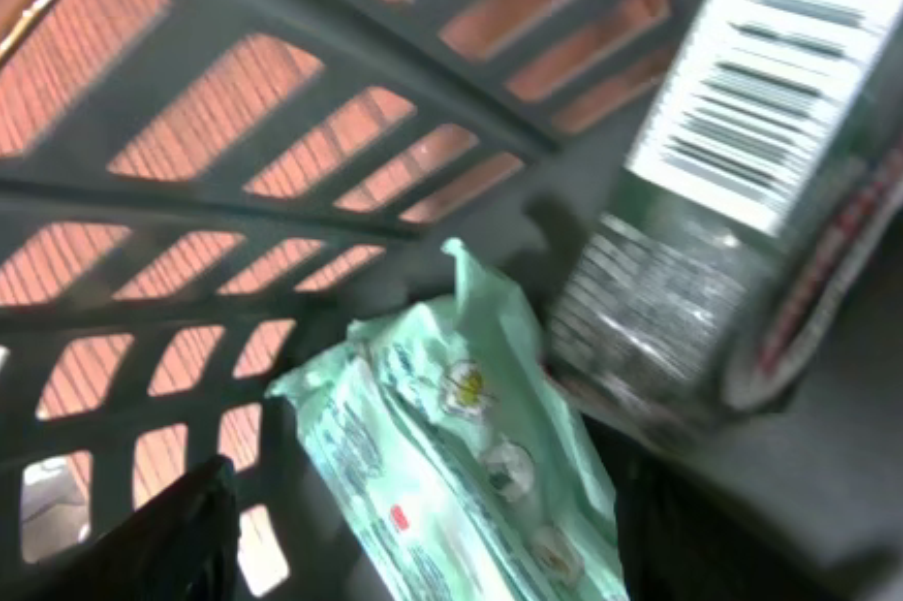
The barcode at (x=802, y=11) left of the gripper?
nope
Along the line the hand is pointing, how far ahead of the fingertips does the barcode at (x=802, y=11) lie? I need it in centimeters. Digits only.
1.3
